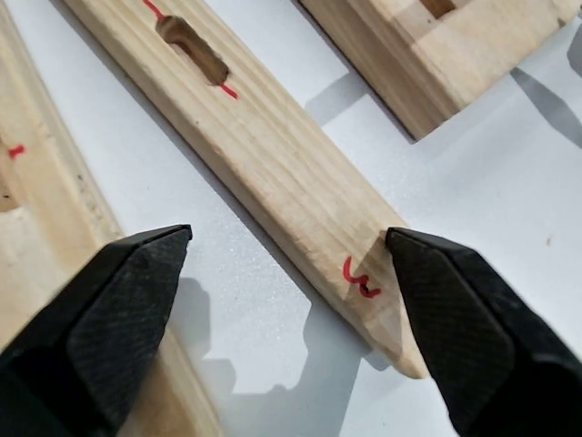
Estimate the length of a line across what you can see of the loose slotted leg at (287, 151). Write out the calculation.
True size: about 4.4 cm
Opposite edges: (237, 196), (317, 125)
Size in the image = sqrt((317 - 237)^2 + (196 - 125)^2) = 107 px
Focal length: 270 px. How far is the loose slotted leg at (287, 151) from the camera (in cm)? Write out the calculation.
Depth = focal length * true size / size in the image = 270 * 4.4 / 107 = 11.1 cm
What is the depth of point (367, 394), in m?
0.11
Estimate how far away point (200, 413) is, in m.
0.09
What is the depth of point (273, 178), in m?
0.10
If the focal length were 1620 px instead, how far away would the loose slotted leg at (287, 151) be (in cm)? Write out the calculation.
Depth = focal length * true size / size in the image = 1620 * 4.4 / 107 = 66.6 cm
